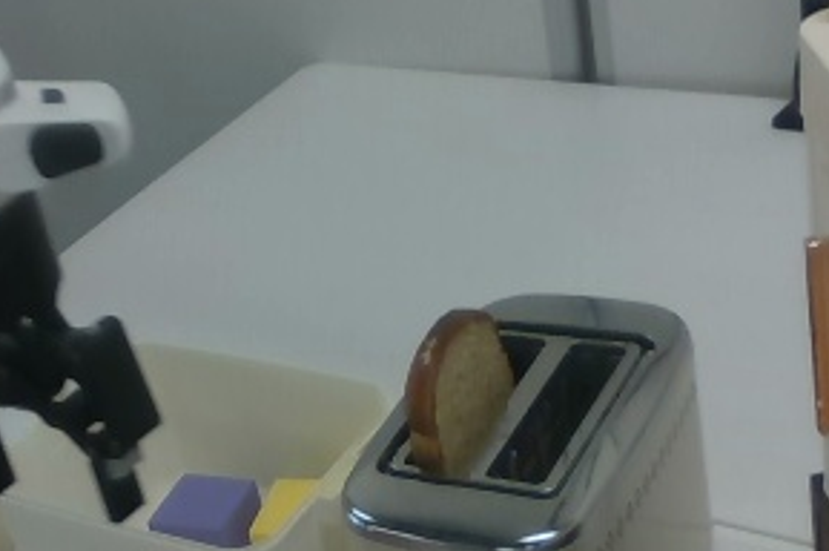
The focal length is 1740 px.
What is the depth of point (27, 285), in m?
0.790
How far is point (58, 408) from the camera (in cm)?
81.1
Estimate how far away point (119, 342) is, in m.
0.794
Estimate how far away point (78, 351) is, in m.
0.781
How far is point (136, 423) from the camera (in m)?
0.806
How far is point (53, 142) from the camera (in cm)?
76.1
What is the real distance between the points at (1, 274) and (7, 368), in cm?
5.1
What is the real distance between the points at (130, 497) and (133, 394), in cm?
5.4
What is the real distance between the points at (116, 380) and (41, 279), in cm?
5.8
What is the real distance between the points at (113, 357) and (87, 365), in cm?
1.4
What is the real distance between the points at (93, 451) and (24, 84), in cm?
17.1
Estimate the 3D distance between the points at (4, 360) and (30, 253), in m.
0.055
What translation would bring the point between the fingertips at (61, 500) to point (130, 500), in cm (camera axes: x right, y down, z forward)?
3.8, -0.3, -4.3
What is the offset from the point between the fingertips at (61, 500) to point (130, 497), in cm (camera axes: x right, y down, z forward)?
3.8, -0.4, -4.4
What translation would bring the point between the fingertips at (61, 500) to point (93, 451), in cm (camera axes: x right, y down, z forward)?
2.1, -2.6, -5.9
